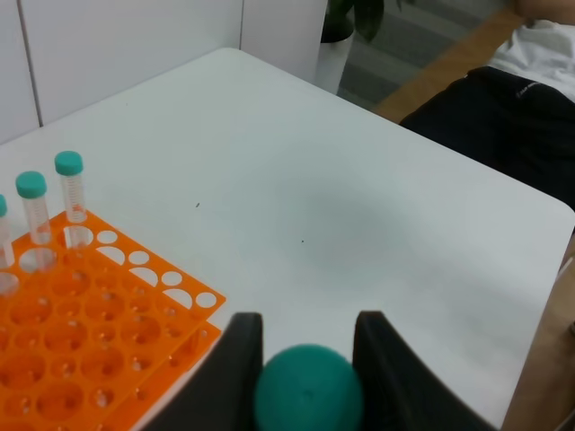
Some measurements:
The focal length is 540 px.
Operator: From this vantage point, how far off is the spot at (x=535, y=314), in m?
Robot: Its depth is about 0.538 metres.
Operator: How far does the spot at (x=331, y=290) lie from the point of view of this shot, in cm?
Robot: 50.0 centimetres or so.
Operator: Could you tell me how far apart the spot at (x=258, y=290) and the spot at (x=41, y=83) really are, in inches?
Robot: The distance is about 12.2 inches.
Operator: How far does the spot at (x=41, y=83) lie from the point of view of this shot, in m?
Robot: Around 0.555 metres.
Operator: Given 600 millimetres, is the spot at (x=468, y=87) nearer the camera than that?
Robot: no
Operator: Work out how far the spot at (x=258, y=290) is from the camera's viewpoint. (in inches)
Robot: Its depth is about 18.9 inches.
